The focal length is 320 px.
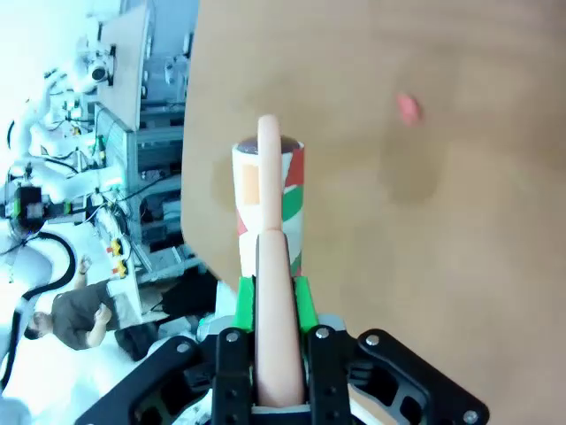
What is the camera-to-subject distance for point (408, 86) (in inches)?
10.25

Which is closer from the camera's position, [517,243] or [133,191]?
[517,243]

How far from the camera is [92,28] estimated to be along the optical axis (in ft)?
11.285

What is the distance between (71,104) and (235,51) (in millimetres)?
3527

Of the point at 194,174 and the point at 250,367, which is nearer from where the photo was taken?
the point at 250,367

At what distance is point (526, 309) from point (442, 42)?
24.1 centimetres

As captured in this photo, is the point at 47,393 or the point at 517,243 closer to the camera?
the point at 517,243

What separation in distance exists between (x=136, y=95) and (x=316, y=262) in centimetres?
124.5

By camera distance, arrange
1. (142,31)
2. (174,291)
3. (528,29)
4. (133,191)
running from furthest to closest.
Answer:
(174,291), (133,191), (142,31), (528,29)

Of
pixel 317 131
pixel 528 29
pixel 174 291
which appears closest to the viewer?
pixel 528 29

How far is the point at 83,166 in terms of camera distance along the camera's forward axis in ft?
6.990

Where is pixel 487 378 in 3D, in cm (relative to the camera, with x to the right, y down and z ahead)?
(20.3, 15.9, 24.5)

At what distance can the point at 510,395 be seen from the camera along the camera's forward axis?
225 millimetres

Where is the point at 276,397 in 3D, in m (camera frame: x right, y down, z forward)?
(-0.002, 0.055, 0.089)

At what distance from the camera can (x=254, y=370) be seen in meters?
0.100

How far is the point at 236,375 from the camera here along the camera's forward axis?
0.290ft

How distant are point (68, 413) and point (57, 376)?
97.67 inches

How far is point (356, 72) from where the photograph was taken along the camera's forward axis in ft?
0.977

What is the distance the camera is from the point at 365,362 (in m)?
0.099

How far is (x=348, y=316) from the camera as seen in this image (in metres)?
0.378

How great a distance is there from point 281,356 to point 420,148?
23.5 centimetres

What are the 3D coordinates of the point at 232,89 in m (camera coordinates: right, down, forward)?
(-0.079, -0.197, 0.461)

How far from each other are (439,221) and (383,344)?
0.202m
